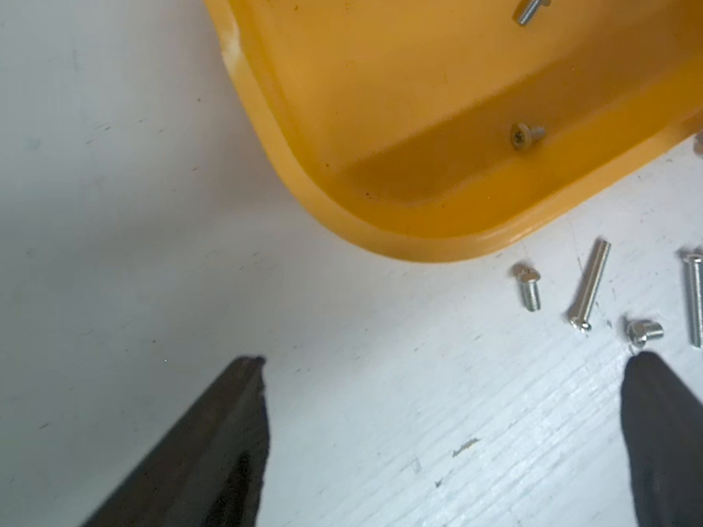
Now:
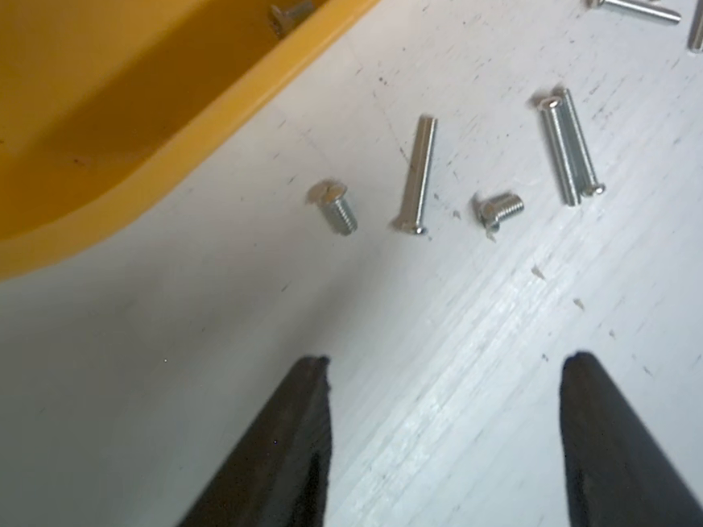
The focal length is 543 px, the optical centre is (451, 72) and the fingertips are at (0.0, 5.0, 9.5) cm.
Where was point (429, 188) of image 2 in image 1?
[595, 295]
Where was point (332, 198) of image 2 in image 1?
[528, 279]
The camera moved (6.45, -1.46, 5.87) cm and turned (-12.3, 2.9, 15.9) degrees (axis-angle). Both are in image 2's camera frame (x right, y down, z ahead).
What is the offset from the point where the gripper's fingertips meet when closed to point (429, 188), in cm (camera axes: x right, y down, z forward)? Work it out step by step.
In image 1: (595, 295)
Lens distortion: small
With the camera's turn undone = (595, 295) rotated by (12.3, -2.9, -15.9) degrees = (596, 127)
Shift in x = 596 - 429 = 167 px
Pixels from centre = 596 - 451 = 145 px
Depth = (focal length * move right - pixels from centre * move ahead) / shift = (543 * 6.45 - 145 * 5.87) / 167 = (3502.35 - 851.15) / 167 = 2651.2 / 167 = 15.9 cm
Right of the camera ≈ -0.6 cm
Down from the camera ≈ 3.2 cm
From the fingertips = (right, down, depth) - fingertips = (-0.6, 3.2, 15.9) - (0.0, 5.0, 9.5) = (-0.6, -1.8, 6.4) cm
Would closing now pinch that exact spot? no
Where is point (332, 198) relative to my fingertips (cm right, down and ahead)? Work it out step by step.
In image 1: (528, 279)
Lens distortion: small
With the camera's turn undone = (528, 279) rotated by (12.3, -2.9, -15.9) degrees = (532, 131)
Shift in x = 532 - 332 = 200 px
Pixels from centre = 532 - 451 = 81 px
Depth = (focal length * move right - pixels from centre * move ahead) / shift = (543 * 6.45 - 81 * 5.87) / 200 = (3502.35 - 475.47) / 200 = 3026.88 / 200 = 15.1 cm
Right of the camera ≈ -3.3 cm
Down from the camera ≈ 3.3 cm
From the fingertips = (right, down, depth) - fingertips = (-3.3, 3.3, 15.1) - (0.0, 5.0, 9.5) = (-3.3, -1.7, 5.6) cm
Would closing now pinch that exact spot? no
